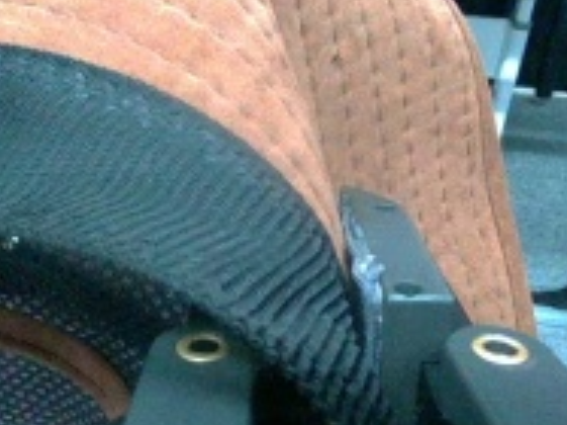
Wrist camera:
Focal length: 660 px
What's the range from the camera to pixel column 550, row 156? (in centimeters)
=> The depth is 182.4 centimeters.
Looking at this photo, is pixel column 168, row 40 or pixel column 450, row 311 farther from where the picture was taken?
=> Looks like pixel column 168, row 40.
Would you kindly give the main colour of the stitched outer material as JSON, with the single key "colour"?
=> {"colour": "brown"}
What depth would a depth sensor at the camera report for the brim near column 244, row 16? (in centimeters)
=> The depth is 12.0 centimeters.
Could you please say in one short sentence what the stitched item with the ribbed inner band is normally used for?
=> It is normally worn on the head, for example to shade the face from the sun.
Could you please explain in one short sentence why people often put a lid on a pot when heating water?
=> A lid keeps heat and steam in, so the water boils sooner.
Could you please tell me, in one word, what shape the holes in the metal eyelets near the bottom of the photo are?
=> Round
